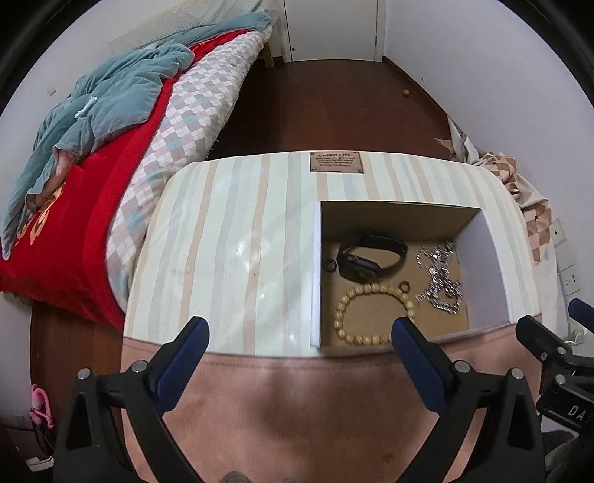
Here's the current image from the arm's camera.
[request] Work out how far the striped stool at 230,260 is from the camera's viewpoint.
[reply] 25.4 centimetres.
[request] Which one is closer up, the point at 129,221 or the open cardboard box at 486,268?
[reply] The open cardboard box at 486,268.
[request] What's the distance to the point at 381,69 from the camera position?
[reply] 142.4 centimetres.
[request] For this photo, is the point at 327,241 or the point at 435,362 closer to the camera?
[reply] The point at 435,362.
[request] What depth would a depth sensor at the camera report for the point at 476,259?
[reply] 19.0 centimetres.
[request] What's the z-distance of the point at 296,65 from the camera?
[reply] 150.1 centimetres.
